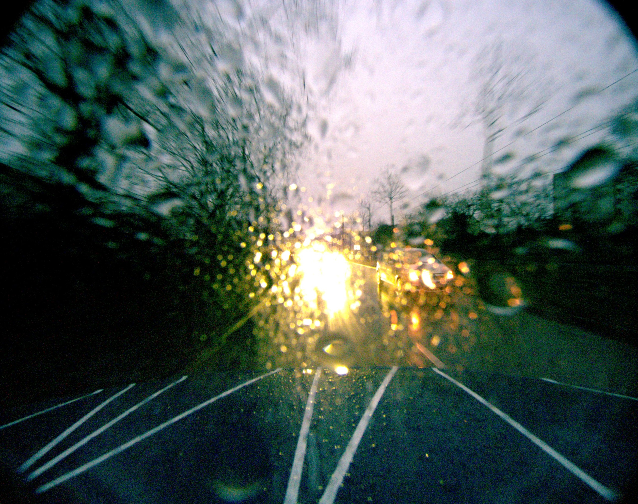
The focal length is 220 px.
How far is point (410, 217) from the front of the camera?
123 ft

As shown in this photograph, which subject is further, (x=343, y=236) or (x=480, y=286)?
(x=343, y=236)

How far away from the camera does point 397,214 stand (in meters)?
39.0

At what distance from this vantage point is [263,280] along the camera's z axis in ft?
36.5

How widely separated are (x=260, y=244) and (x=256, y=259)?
32.1 ft

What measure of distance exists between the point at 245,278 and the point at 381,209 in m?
13.2

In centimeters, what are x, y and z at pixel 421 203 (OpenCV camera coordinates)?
(1320, -666, 2936)

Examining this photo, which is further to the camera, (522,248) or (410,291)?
(522,248)

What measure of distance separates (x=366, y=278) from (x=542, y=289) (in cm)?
724

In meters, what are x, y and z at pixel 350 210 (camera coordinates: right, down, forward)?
(5.07, -7.28, 37.29)

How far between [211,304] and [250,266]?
7.71 metres

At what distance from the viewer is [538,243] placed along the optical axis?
2800 centimetres

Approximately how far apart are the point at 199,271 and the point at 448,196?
93.4ft

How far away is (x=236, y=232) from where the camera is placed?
683 inches

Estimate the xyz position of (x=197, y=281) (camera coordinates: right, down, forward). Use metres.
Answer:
(-3.97, 0.86, 7.22)

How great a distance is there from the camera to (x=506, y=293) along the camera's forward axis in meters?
7.23

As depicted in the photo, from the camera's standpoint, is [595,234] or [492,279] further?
[595,234]

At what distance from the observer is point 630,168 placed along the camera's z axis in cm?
1798

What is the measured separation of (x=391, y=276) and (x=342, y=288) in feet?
8.80

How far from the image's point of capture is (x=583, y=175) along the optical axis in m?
66.3

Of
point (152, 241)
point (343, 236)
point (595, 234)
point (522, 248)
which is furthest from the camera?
point (343, 236)

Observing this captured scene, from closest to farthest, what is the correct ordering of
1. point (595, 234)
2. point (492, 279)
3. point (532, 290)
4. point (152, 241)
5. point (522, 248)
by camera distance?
point (532, 290)
point (152, 241)
point (492, 279)
point (595, 234)
point (522, 248)

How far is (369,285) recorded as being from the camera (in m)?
10.7
